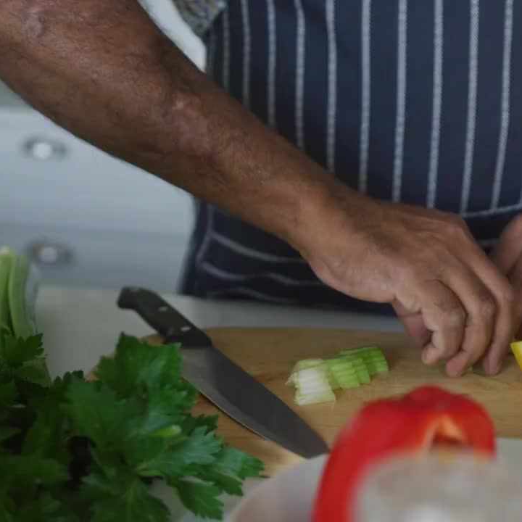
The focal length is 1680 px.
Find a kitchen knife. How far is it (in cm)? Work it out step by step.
Location: (224, 378)
Endpoints: (121, 288), (315, 454)
Size in the image = sqrt((315 - 121)**2 + (454 - 288)**2) = 255 px
Real size ~ 18.6 cm
Distance = focal length * real size / size in the image = 1680 * 18.6 / 255 = 122.5 cm
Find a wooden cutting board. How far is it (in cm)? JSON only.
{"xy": [406, 375], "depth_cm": 131.3}
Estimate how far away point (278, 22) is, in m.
1.482
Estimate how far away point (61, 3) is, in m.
1.195
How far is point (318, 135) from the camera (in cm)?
151.2
